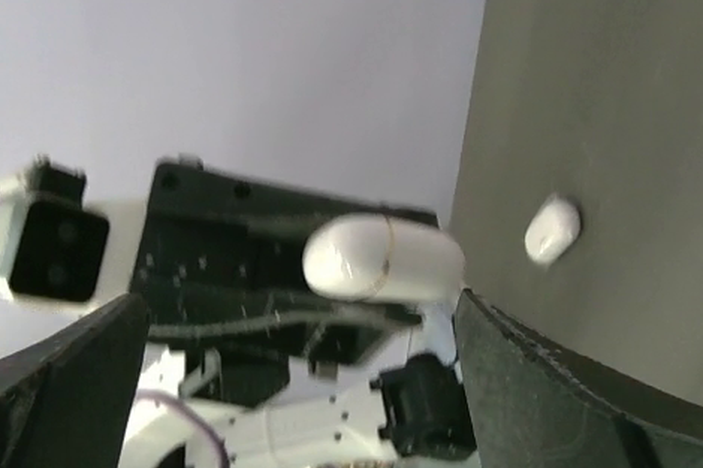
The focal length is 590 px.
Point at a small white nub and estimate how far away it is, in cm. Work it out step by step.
Location: (554, 226)
Endpoints: (528, 254), (575, 207)
Apparent size = √((575 - 528)² + (254 - 207)²) = 66 px
Physical size ≈ 6.1 cm
Distance = focal length · physical size / apparent size = 590 · 6.1 / 66 = 54.5 cm
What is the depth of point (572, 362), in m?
0.098
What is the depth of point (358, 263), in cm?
16.8
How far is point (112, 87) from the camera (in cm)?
67.9
